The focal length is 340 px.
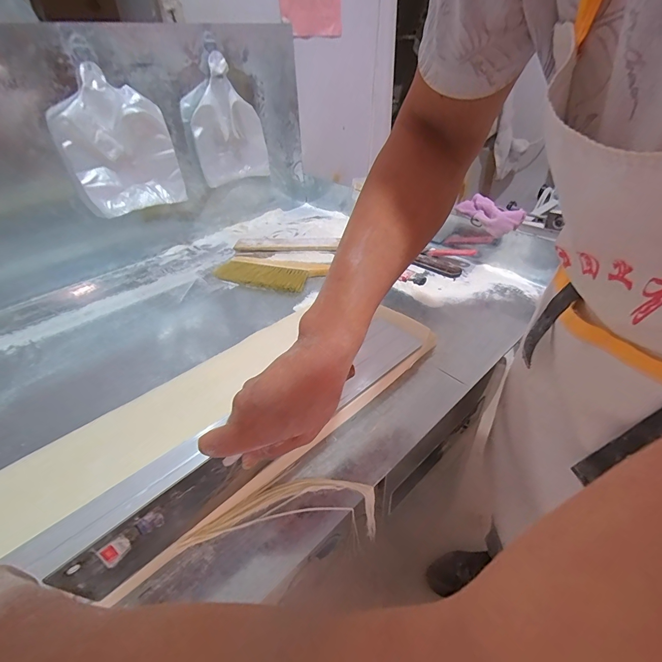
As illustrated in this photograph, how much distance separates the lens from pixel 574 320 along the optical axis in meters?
0.358

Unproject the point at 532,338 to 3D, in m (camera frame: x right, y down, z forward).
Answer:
(0.256, 0.010, 0.438)

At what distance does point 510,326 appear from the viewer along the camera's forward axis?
1.965ft

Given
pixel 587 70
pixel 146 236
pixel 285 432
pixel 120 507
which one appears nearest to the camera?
pixel 587 70

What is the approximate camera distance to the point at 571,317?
0.362 m

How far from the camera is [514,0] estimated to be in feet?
0.729

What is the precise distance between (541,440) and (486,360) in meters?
0.131

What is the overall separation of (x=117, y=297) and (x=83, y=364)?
227 millimetres

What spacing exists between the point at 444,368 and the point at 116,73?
857 millimetres

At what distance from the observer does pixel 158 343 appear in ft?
2.028

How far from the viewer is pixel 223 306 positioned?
715mm

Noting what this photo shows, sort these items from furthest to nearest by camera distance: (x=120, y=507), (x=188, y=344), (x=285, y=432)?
(x=188, y=344) > (x=120, y=507) > (x=285, y=432)

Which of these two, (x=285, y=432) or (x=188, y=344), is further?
(x=188, y=344)

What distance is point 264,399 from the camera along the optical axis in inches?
11.60

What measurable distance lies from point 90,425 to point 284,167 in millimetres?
929

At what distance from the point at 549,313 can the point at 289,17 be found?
1031mm

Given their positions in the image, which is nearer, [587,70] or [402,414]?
[587,70]

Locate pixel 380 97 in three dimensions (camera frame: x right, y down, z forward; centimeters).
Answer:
(18.1, -85.2, 126.0)

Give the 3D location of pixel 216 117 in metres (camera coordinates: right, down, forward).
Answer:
(-0.284, -0.530, 0.856)

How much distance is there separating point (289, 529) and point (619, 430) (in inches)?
13.93

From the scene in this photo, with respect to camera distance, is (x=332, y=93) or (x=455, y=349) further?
(x=332, y=93)

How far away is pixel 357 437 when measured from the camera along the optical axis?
441mm

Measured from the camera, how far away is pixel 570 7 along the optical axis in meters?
0.202
